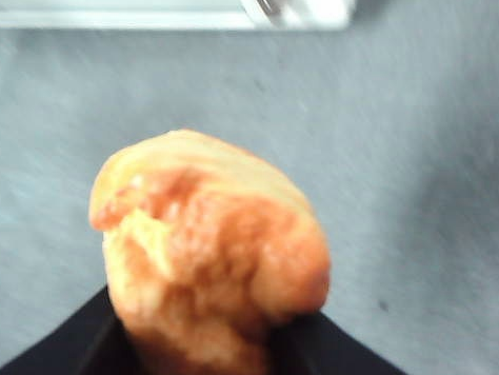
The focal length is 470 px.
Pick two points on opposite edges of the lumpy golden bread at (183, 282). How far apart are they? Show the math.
Real size ≈ 4.6 cm
Endpoints: (140, 352), (260, 159)
Size in pixels = sqrt((260 - 140)^2 + (352 - 159)^2) = 227 px
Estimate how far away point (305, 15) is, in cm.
29.6
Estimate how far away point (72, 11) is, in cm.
39.9
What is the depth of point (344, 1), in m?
0.279
